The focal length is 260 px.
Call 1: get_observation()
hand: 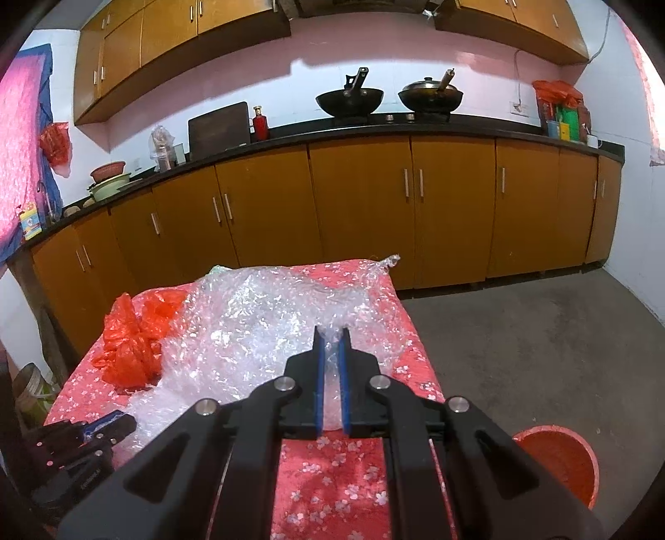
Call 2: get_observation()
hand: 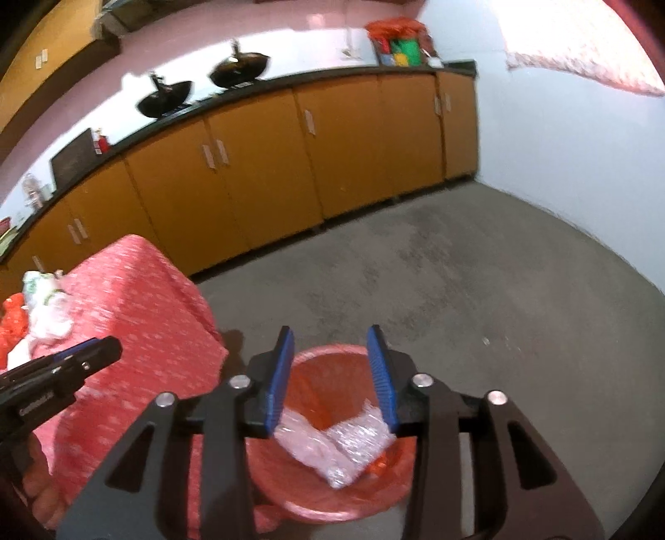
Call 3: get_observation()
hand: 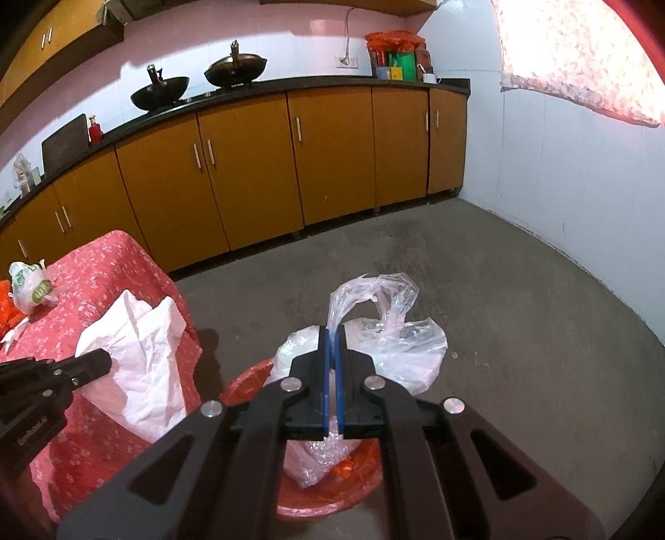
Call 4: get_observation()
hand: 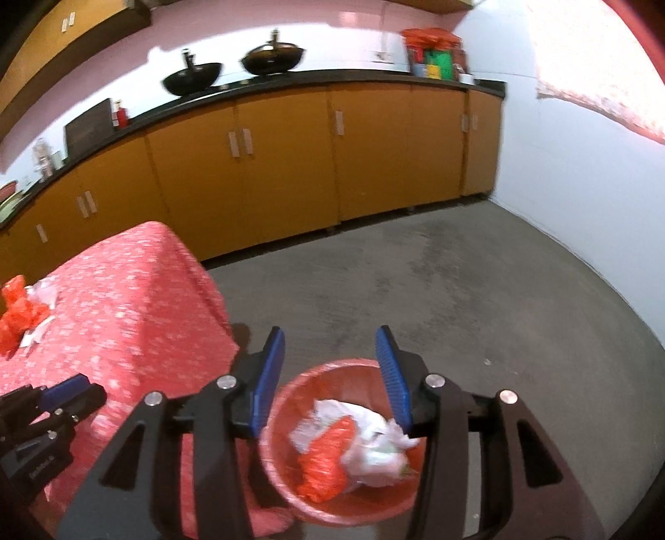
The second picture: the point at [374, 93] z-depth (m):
0.975
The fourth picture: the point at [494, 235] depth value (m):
1.168
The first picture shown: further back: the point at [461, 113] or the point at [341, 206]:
point at [461, 113]
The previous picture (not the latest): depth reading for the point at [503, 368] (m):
0.603
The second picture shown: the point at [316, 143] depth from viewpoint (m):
1.020
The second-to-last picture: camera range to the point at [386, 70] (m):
1.265
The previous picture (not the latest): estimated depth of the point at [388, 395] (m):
0.072
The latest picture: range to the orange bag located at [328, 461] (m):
0.320
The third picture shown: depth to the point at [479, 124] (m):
1.220
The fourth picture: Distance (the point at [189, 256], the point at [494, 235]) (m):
1.381
